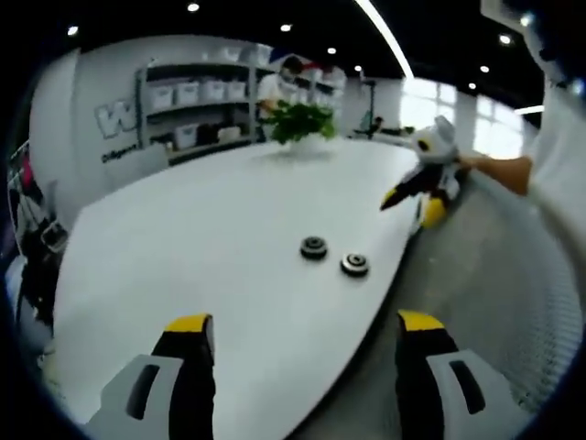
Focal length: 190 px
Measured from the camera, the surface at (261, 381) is 14.4 cm away.
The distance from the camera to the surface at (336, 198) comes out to 50.7 cm.
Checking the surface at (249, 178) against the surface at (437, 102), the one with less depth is the surface at (249, 178).
